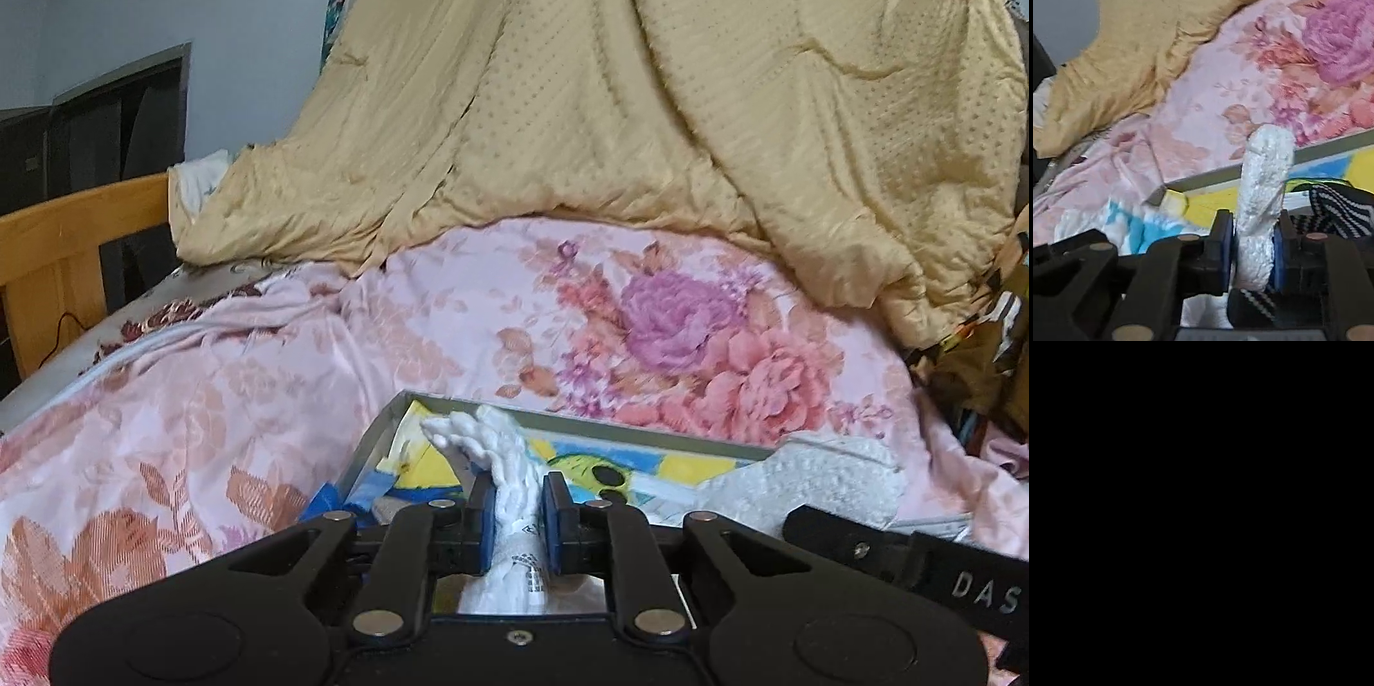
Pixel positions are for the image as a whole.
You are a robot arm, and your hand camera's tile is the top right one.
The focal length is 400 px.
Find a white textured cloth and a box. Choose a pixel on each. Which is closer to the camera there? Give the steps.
White textured cloth: at (1265, 174), depth ≈ 12.1 cm
Box: at (1353, 140), depth ≈ 35.4 cm
Comparison: 12.1 < 35.4
Closer: white textured cloth
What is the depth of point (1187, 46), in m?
0.610
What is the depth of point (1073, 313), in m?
0.058
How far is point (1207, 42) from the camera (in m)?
0.596
